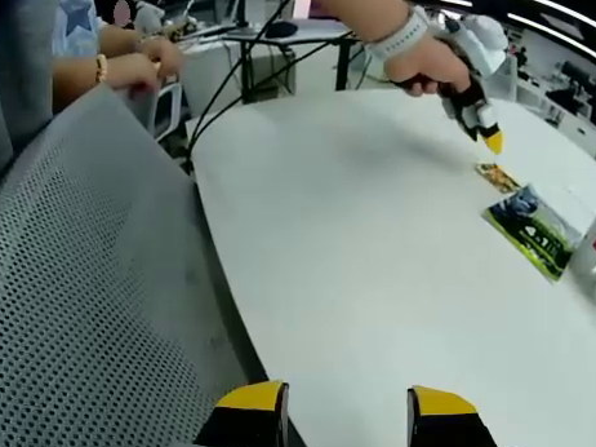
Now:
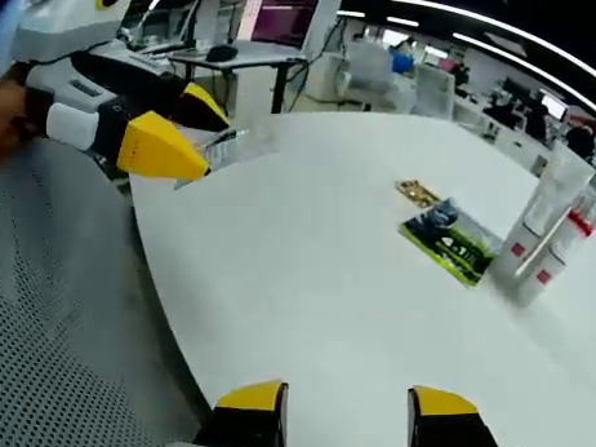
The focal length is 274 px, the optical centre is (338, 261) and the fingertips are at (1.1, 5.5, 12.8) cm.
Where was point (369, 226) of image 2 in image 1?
[450, 211]
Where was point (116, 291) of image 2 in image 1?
[177, 270]
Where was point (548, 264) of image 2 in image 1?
out of view
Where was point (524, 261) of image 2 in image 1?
out of view
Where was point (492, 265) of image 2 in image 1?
[572, 260]
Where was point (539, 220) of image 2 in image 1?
out of view
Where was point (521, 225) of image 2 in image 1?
out of view
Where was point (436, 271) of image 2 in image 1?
[520, 262]
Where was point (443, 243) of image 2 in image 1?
[526, 232]
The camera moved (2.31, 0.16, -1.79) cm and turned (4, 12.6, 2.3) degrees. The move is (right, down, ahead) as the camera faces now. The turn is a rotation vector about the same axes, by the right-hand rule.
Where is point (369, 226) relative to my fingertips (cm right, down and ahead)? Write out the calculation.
Same point in image 1: (450, 211)
Lens distortion: too large to triangulate
Depth by eye ≈ 31.9 cm
Right of the camera = (x - centre x) · depth / focal length = (369 - 338) · 31.9 / 274 = 3.6 cm
Down from the camera = (y - centre y) · depth / focal length = (226 - 261) · 31.9 / 274 = -4.1 cm
Offset = (right, down, depth) - fingertips = (3.6, -4.1, 31.9) - (1.1, 5.5, 12.8) = (2.5, -9.6, 19.1) cm
If I closed now, would that point be between the fingertips? no
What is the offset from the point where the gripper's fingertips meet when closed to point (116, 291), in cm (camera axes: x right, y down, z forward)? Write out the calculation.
Same point in image 1: (177, 270)
Lens distortion: too large to triangulate
Depth by eye ≈ 17.9 cm
Right of the camera ≈ -19.3 cm
Down from the camera ≈ 2.6 cm
Offset = (right, down, depth) - fingertips = (-19.3, 2.6, 17.9) - (1.1, 5.5, 12.8) = (-20.4, -2.9, 5.1) cm
If I closed now, would that point be between the fingertips? no
